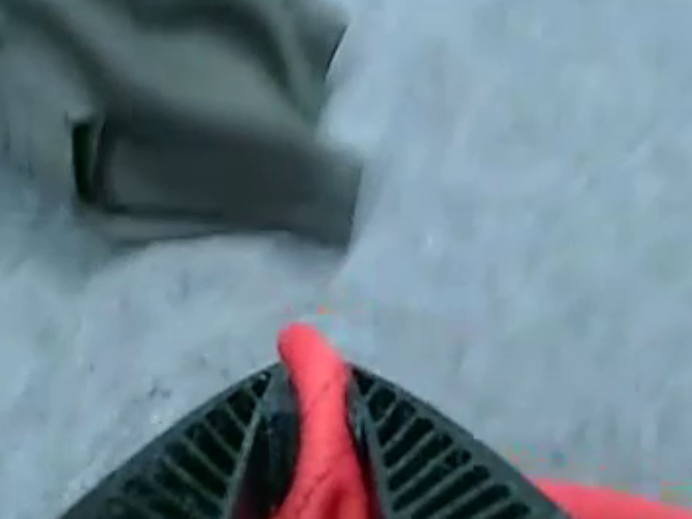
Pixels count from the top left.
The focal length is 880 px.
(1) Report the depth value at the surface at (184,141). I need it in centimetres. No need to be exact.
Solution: About 24 cm.
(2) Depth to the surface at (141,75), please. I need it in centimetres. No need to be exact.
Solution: About 24 cm.
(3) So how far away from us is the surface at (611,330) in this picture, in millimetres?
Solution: About 285 mm.
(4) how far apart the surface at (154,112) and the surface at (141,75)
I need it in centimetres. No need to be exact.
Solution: About 1 cm.
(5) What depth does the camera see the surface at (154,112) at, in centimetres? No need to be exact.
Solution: About 23 cm.
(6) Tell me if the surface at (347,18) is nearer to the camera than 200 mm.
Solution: No.
